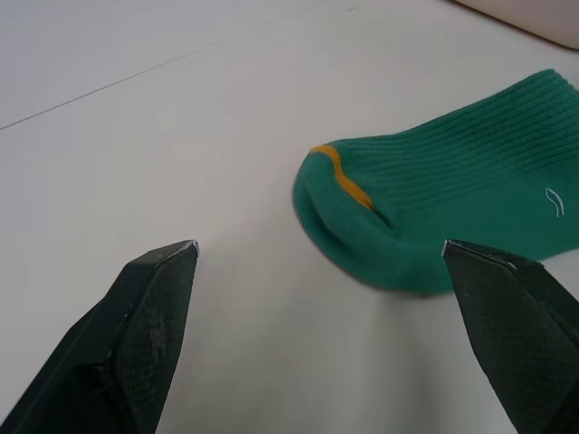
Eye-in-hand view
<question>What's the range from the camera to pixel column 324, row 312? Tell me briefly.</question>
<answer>Looks like 11.2 cm.</answer>
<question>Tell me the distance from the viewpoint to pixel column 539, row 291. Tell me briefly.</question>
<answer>6.6 cm.</answer>
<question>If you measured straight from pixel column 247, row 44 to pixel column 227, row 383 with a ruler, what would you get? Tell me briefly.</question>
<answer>About 18.3 cm.</answer>
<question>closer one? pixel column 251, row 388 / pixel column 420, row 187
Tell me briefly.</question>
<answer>Pixel column 251, row 388 sits closer.</answer>
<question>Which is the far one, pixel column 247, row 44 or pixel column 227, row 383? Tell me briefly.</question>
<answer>Pixel column 247, row 44, it's more distant.</answer>
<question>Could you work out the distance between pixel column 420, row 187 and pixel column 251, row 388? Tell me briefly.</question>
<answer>Somewhere around 9.6 cm.</answer>
